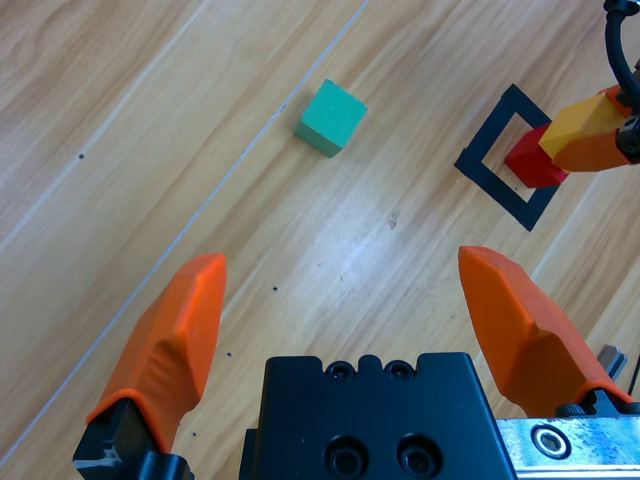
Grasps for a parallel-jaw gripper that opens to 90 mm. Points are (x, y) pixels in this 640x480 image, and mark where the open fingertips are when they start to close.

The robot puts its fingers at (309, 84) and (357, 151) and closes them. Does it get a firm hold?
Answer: Yes

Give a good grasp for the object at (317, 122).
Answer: [[295, 103], [356, 146]]

